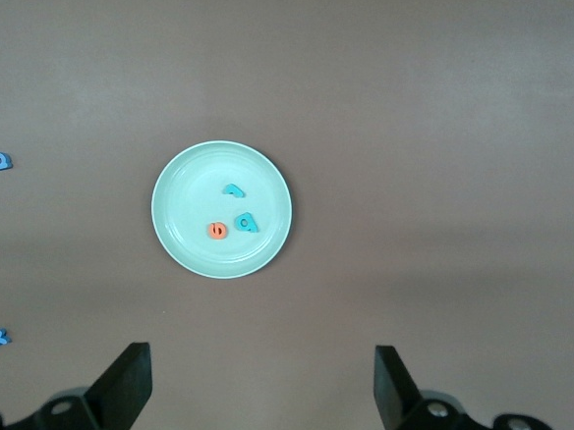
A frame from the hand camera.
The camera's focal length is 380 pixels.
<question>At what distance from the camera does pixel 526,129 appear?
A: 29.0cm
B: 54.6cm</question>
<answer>B</answer>
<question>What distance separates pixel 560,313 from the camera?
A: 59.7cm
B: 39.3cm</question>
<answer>A</answer>
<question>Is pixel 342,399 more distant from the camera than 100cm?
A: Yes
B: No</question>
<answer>B</answer>
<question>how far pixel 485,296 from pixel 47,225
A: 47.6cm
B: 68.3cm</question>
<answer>B</answer>
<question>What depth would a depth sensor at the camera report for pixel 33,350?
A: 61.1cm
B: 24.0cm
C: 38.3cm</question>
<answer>A</answer>
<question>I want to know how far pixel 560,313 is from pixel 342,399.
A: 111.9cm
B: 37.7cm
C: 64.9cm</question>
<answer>B</answer>
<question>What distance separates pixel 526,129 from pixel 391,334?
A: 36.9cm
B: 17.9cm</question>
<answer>A</answer>
